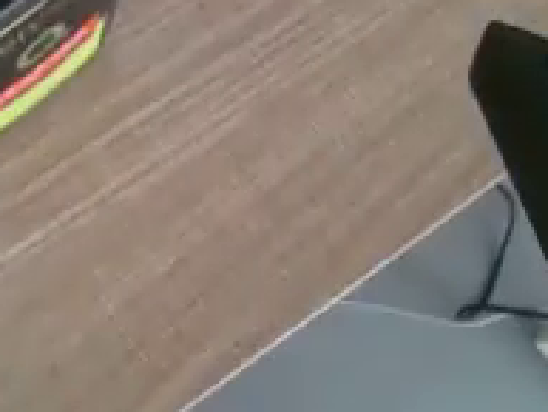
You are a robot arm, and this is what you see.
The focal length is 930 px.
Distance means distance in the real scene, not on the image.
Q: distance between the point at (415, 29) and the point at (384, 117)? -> approximately 0.032 m
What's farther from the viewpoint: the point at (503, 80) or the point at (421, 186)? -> the point at (421, 186)
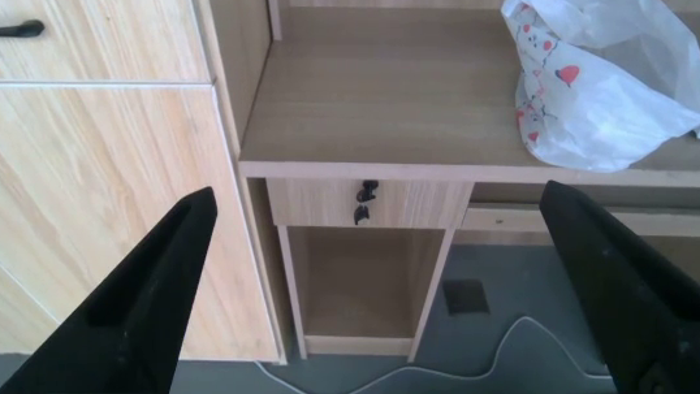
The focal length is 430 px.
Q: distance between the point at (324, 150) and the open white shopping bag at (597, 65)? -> approximately 0.308 m
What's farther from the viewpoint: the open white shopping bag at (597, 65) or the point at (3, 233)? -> the point at (3, 233)
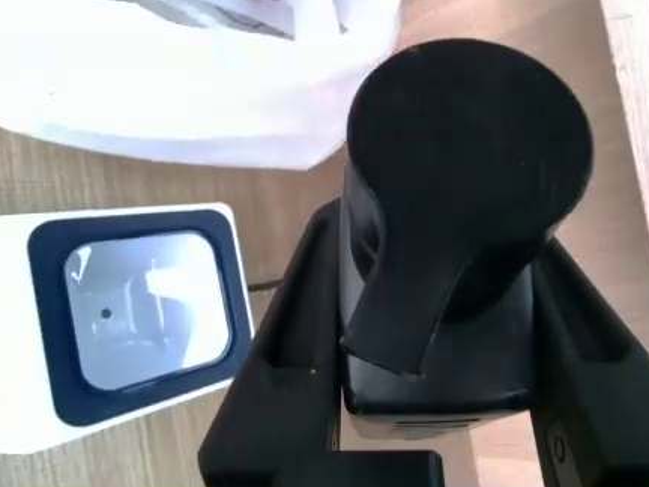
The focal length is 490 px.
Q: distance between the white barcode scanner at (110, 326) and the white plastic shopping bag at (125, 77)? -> approximately 0.109 m
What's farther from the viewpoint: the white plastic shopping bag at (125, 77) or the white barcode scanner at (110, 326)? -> the white barcode scanner
